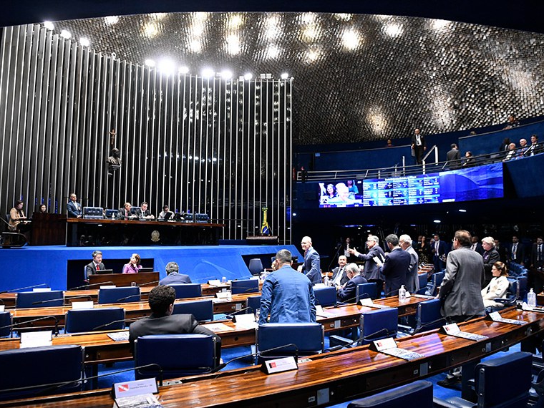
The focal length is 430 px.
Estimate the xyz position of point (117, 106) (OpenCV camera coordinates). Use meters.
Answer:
(-5.76, -3.65, 15.94)

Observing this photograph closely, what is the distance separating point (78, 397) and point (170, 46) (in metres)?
19.2

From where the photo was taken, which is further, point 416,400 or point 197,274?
point 197,274

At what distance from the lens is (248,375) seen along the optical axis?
8.34 ft

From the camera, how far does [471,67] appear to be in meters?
17.2

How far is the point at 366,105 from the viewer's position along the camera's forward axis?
20.6 metres

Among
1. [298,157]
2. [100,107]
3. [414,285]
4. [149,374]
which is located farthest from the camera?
[298,157]

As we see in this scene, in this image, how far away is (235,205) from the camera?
1824 centimetres

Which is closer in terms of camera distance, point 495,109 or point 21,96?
point 21,96

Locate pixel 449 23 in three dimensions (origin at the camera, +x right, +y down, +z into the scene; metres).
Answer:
(6.87, -6.99, 16.94)

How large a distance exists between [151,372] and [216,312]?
9.52 ft

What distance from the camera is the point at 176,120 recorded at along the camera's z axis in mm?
17583

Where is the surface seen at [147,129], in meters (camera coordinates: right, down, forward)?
(-4.86, -2.92, 16.71)

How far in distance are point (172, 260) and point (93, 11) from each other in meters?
7.76

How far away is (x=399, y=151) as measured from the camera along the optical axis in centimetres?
1953

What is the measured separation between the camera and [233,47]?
20020 mm

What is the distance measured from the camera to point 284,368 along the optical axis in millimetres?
2624

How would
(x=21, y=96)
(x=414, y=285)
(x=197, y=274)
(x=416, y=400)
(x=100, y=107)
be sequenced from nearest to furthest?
(x=416, y=400), (x=414, y=285), (x=197, y=274), (x=21, y=96), (x=100, y=107)

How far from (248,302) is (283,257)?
1.47 m

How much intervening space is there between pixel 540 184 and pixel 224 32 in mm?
14348

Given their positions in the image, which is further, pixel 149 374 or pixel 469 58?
pixel 469 58

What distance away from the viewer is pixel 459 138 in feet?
56.3

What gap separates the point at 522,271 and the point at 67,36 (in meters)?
14.8
